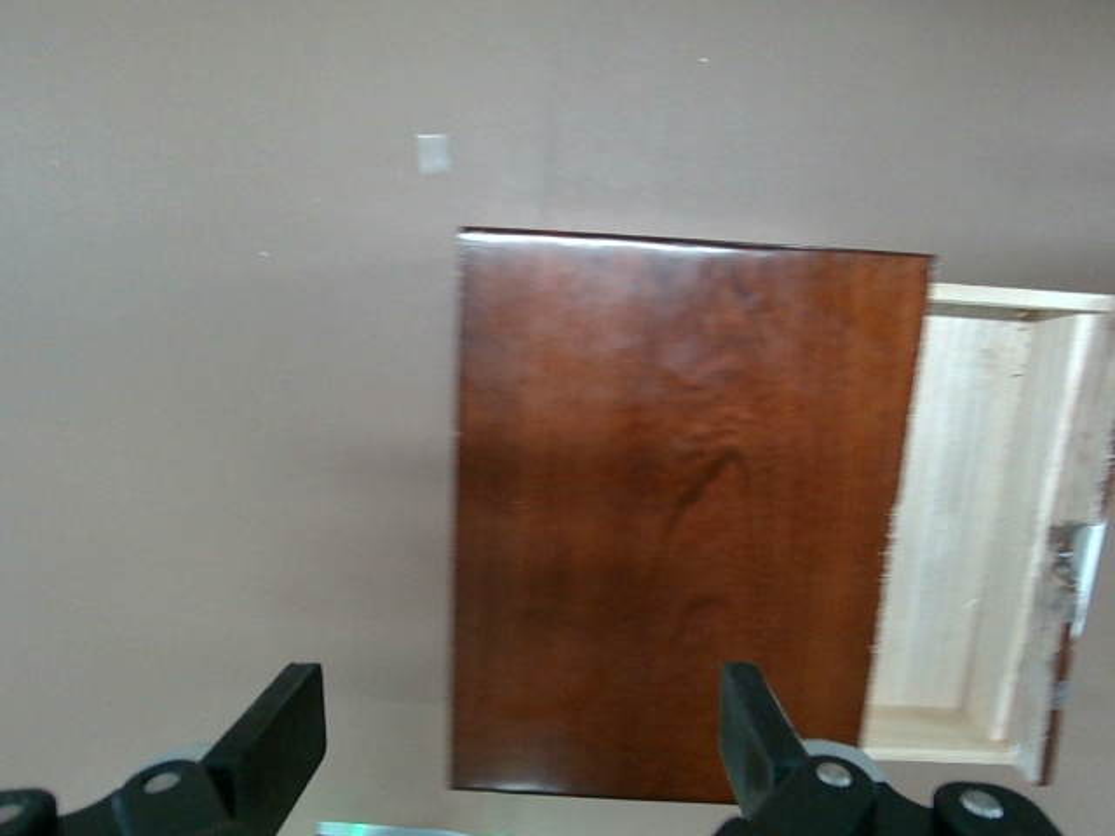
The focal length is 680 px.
Operator: How wide does the dark wooden box measure? A rough figure will do.
Robot: 0.25 metres
Operator: Depth reading at the dark wooden box? A rough figure will do.
Robot: 0.39 metres
Operator: what depth is the drawer at
A rough figure will do.
Robot: 0.48 metres
